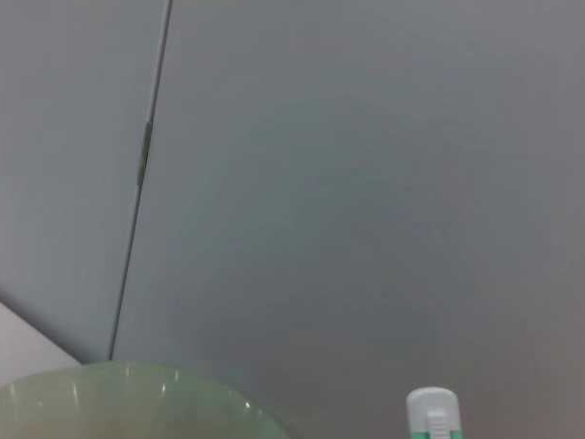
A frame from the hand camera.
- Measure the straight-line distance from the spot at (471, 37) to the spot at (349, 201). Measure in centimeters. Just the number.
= 11.1
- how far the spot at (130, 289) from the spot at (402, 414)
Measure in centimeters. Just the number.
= 22.5
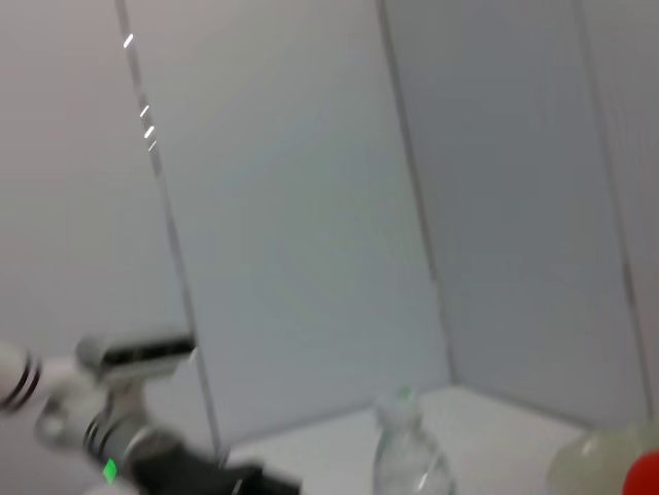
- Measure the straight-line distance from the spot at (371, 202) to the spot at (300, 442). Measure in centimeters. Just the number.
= 38.3
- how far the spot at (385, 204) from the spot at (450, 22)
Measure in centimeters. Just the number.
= 29.0
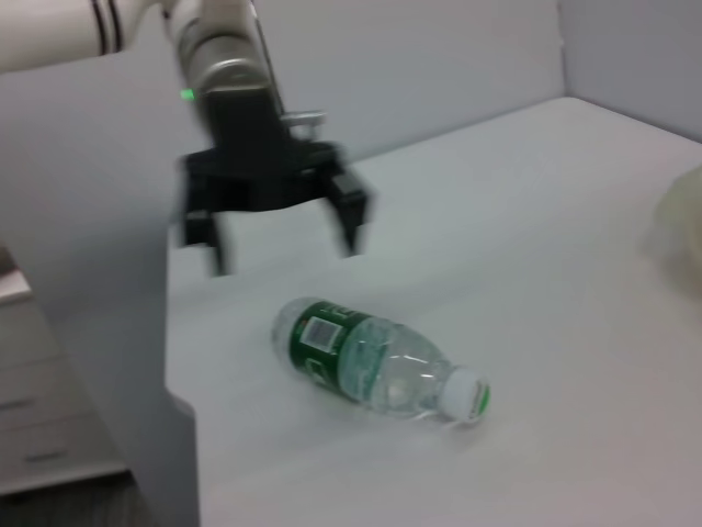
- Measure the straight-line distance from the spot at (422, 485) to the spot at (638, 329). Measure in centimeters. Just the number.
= 20.2
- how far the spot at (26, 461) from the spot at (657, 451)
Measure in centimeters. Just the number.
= 149.5
